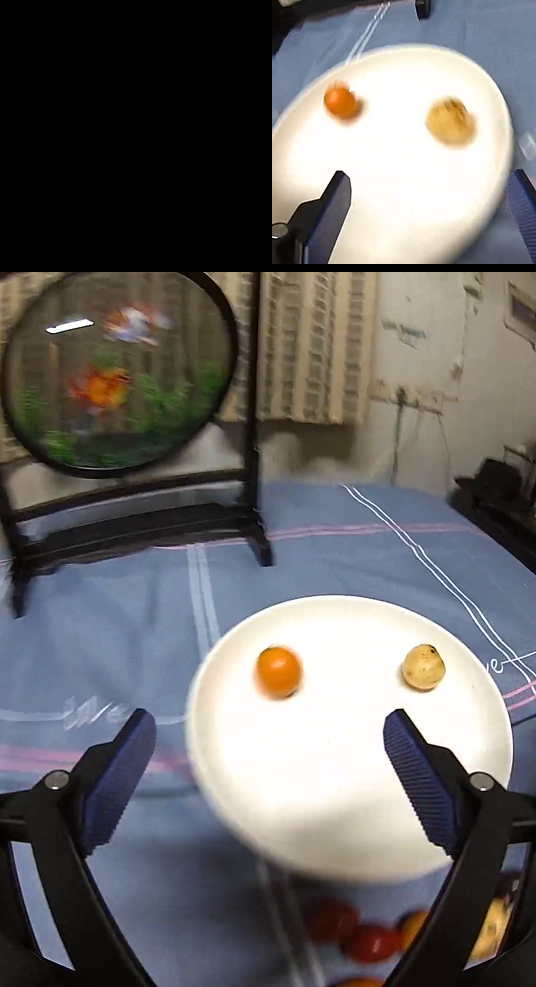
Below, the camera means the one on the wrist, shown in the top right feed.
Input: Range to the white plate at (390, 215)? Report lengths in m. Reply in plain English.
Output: Looking through the camera, the white plate at (390, 215) is about 0.213m away.
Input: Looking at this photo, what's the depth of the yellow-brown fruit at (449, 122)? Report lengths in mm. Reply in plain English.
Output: The camera sees the yellow-brown fruit at (449, 122) at a depth of 219mm.
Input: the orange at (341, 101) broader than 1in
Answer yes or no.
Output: Yes
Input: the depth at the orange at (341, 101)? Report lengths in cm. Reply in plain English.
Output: The range from the camera to the orange at (341, 101) is 28.7cm.
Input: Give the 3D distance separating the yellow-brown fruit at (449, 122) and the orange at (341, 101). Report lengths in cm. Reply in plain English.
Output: A string stretched from the yellow-brown fruit at (449, 122) to the orange at (341, 101) would measure 13.1cm.
